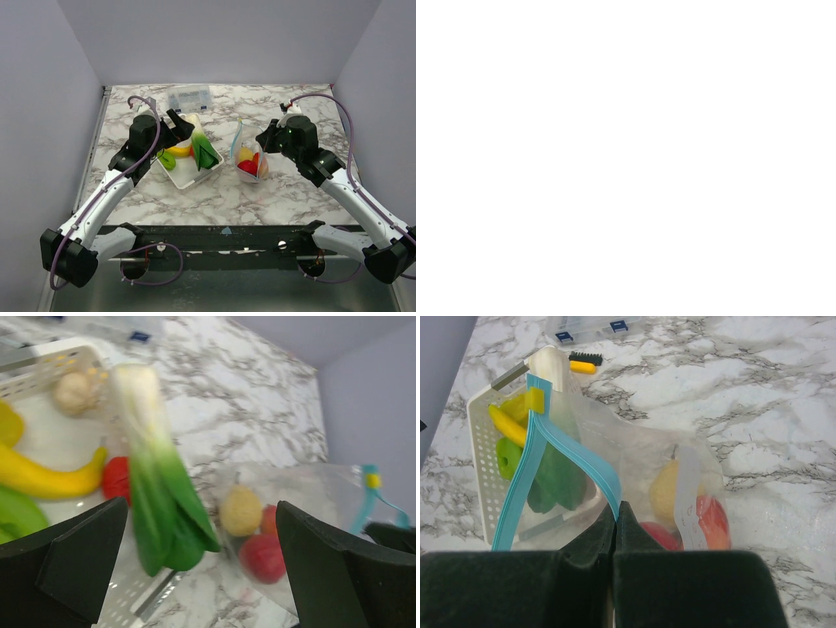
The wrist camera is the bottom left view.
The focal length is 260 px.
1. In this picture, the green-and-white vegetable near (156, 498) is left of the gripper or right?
left
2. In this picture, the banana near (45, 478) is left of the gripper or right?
left
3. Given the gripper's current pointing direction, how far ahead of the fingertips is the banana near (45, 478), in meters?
0.083 meters
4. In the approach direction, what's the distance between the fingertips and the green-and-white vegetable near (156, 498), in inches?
2.7 inches
